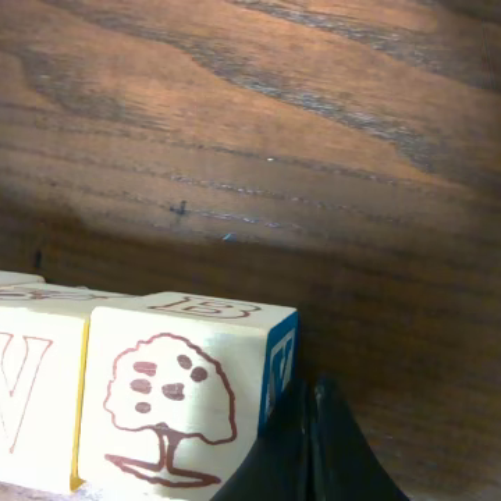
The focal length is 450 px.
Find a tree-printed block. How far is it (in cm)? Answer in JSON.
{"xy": [189, 361], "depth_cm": 7.1}
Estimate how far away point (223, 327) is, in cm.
7.1
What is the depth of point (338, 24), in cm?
9.9
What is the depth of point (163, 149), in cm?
10.4
